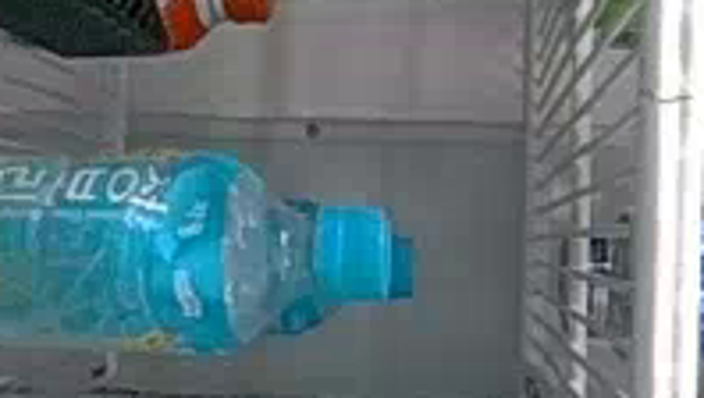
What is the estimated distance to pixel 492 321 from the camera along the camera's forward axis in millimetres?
512

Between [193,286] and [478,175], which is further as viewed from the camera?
[478,175]

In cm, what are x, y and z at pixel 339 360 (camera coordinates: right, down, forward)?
(-0.7, 11.1, 52.7)

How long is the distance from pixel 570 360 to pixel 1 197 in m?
0.24

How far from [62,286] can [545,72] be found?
0.33 meters

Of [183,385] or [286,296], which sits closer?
[286,296]

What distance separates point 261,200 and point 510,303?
306 mm

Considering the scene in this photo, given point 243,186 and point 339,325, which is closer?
point 243,186

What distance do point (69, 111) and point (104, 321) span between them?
319 mm

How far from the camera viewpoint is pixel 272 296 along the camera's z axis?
0.800 feet

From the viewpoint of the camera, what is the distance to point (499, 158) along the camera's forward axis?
0.52 m

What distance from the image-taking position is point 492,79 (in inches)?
20.26

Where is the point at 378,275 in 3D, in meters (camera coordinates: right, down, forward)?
(0.009, 0.024, 0.236)

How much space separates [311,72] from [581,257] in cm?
26.1

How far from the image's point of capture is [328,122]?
0.53 meters

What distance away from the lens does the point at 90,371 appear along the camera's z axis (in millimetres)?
517

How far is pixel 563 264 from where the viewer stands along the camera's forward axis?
0.37m

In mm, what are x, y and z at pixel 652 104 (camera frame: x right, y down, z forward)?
(71, -22, 176)

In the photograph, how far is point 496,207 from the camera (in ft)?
1.69

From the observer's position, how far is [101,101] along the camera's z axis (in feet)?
1.75

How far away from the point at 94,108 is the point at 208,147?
7.5 cm
